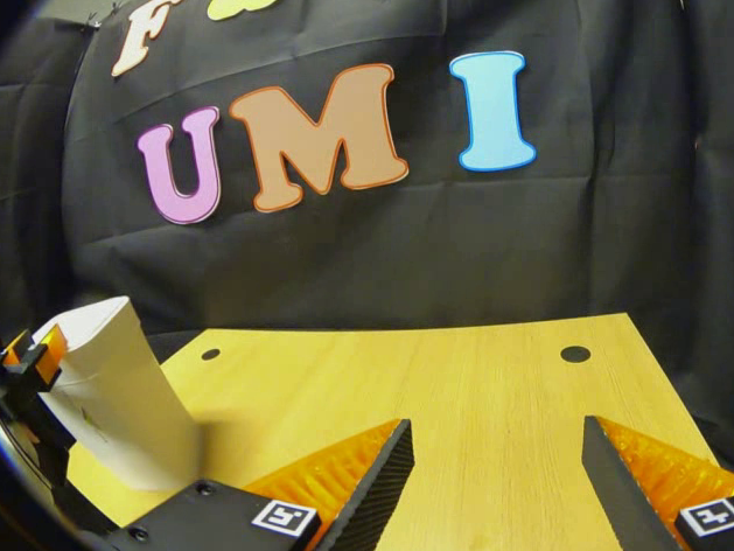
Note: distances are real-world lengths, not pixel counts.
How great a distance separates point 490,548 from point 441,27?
40.90 inches

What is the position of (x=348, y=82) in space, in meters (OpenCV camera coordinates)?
(-0.075, -0.482, 0.767)

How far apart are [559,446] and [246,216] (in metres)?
0.857

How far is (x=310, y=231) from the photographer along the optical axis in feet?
2.954

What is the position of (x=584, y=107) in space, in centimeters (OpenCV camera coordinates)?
(44.2, -43.3, 67.4)

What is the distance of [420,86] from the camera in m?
0.742

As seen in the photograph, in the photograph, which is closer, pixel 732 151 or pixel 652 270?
pixel 732 151

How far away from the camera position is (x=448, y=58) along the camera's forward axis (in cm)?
70.9

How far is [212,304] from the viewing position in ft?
3.405

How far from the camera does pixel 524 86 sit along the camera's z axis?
69.5 centimetres

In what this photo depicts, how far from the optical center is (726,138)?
1.780 feet

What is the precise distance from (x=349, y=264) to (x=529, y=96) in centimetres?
59.1

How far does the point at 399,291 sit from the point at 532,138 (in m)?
0.497

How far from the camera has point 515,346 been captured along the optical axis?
0.728 m

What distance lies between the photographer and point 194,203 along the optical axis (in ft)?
3.083

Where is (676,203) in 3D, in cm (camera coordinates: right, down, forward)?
(73.0, -21.7, 69.8)

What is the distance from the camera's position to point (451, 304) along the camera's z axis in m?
0.888

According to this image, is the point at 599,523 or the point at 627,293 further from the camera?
the point at 627,293

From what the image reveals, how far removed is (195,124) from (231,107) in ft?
0.395

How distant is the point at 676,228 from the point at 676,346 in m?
0.405

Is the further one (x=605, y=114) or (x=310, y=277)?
(x=310, y=277)
